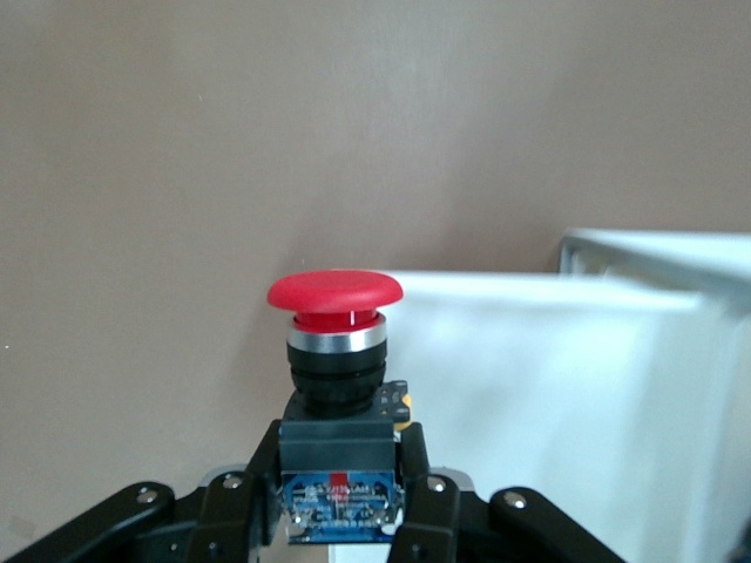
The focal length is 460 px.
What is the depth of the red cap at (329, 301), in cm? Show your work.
Real span ≈ 3.7 cm
Edges: (268, 301), (397, 301)
Span in pixels = 397 − 268 = 129 px
Distance from the camera = focal length × real span / span in pixels = 460 × 3.7 / 129 = 13.2 cm
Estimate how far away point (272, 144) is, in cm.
39.5
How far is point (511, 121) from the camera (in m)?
0.373
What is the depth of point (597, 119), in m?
0.367
